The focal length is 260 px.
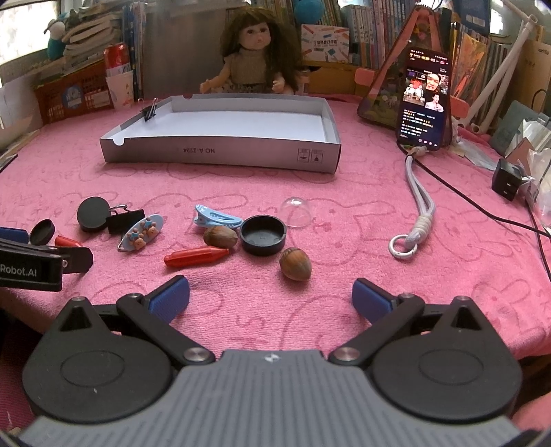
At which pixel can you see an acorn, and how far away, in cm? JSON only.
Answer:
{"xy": [295, 264], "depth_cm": 15.8}

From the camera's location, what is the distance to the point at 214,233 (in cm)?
17.5

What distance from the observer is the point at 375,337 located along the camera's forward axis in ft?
0.208

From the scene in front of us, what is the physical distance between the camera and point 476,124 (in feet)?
1.521

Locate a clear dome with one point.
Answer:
(295, 211)

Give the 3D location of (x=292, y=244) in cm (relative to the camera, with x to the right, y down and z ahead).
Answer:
(1.5, 1.9, 19.1)

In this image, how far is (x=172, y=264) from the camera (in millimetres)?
165

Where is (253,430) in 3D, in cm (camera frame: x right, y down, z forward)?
(-0.3, 3.7, 3.4)

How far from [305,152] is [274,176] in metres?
0.041

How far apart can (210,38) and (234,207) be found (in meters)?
0.539

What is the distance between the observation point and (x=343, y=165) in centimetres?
29.4

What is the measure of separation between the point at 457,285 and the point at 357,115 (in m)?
0.409

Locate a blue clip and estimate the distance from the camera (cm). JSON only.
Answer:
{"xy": [217, 218], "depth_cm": 19.2}

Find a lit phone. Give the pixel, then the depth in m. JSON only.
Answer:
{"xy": [424, 100], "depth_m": 0.322}

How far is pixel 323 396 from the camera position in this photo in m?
0.042

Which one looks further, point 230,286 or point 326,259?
point 326,259

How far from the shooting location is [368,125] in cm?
42.2

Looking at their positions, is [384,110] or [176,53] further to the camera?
[176,53]

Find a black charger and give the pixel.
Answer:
[506,181]

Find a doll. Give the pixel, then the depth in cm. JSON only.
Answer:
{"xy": [257, 58], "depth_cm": 47.1}

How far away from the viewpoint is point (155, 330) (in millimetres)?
65

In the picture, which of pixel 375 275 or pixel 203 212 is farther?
pixel 203 212
